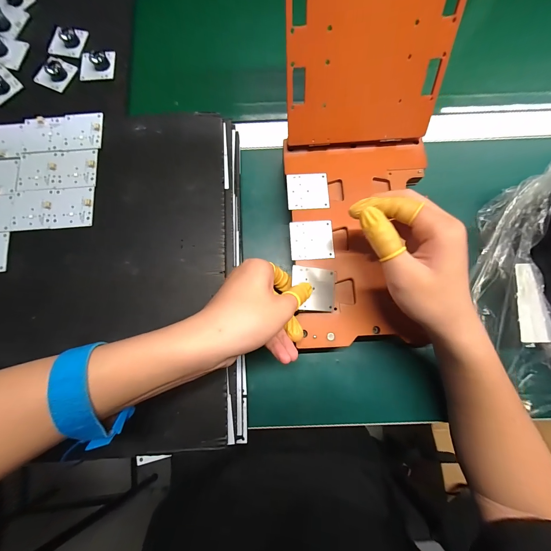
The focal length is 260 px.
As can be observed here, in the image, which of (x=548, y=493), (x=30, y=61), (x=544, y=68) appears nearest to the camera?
(x=548, y=493)

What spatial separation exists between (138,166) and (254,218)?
0.467 ft

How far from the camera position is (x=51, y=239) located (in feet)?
0.906

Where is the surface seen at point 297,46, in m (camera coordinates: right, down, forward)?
(0.021, -0.216, 0.245)

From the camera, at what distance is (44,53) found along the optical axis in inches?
14.37

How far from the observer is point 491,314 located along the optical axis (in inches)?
11.61

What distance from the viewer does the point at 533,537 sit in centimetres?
21.3

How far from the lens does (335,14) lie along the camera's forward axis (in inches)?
9.05

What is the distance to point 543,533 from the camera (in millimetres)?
213

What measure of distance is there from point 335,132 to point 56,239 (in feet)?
1.070

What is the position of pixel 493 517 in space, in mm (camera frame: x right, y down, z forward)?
(204, 226, 243)

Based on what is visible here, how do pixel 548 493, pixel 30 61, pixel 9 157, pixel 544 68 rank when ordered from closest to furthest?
pixel 548 493 < pixel 9 157 < pixel 30 61 < pixel 544 68

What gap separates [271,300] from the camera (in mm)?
207

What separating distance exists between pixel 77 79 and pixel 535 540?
70.4 cm

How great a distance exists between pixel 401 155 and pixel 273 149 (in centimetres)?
16.4

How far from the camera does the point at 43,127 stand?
0.300 metres

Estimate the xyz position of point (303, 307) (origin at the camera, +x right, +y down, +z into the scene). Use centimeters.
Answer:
(2.9, 3.3, 26.4)

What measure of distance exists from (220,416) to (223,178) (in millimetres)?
247

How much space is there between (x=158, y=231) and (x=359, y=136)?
0.249 metres

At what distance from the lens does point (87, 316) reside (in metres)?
0.263

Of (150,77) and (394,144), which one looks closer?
(394,144)

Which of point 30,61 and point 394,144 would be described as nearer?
point 394,144

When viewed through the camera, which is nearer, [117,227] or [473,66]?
[117,227]
